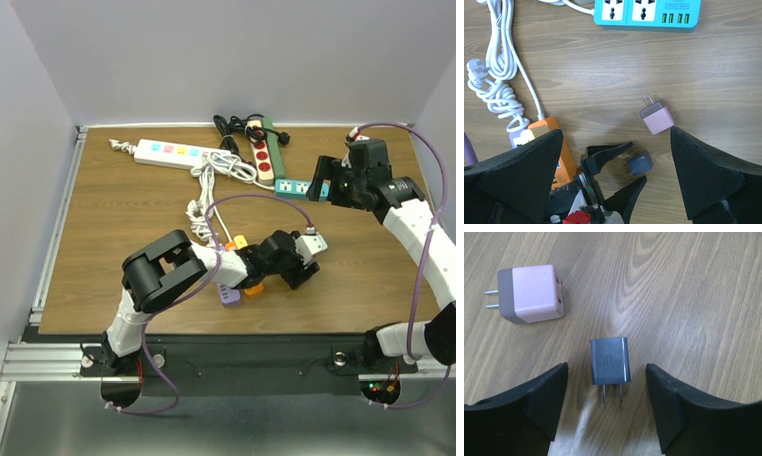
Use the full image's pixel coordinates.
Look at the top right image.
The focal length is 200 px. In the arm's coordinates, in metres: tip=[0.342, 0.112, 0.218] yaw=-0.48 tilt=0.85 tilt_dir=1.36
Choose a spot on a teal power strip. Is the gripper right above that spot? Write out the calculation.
Teal power strip: pixel (647, 11)
Spot straight below the gripper: (650, 112)
Error right in the image ≈ 0.000 m
Error up in the image ≈ 0.150 m
Image right, in the arm's axes = (cos(yaw), sin(yaw)) = (cos(-0.48), sin(-0.48)) = (0.887, -0.462)
Image up, in the arm's axes = (-sin(yaw), cos(yaw)) = (0.462, 0.887)
Move = error right × image right + error up × image up = 0.000 × (0.887, -0.462) + 0.150 × (0.462, 0.887) = (0.069, 0.133) m
Goal = tip + move = (0.342, 0.112) + (0.069, 0.133) = (0.411, 0.245) m
Distance to move = √(0.069² + 0.133²) = 0.150 m
Lined up (within 0.02 m)? 0.150 ≥ 0.02, so no
